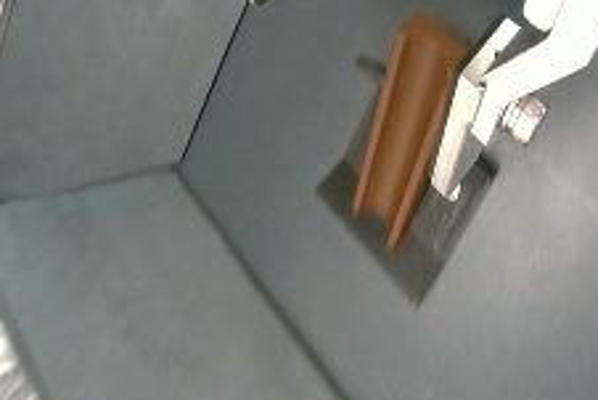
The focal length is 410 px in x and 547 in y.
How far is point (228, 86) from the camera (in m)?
0.476
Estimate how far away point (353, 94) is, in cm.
40.6
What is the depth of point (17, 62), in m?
0.433
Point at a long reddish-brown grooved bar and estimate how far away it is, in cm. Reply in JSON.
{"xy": [403, 128], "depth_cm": 30.9}
